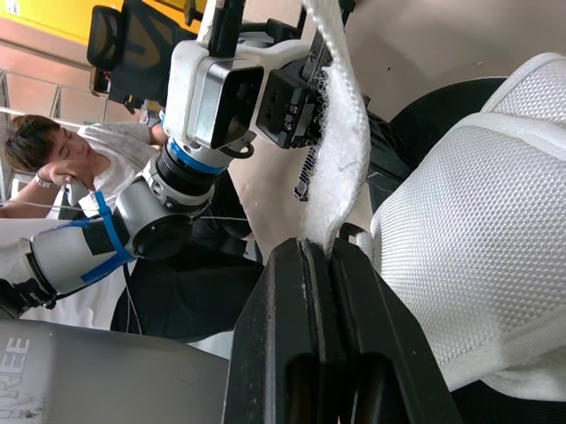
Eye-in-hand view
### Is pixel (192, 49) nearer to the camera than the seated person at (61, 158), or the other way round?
Pixel (192, 49).

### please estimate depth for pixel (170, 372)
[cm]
30.8 cm.

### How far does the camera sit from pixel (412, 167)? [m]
0.183 m.

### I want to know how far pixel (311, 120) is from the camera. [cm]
19.9 cm.

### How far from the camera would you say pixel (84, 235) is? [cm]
31.8 cm.

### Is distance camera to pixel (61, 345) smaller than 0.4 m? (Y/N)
Y.

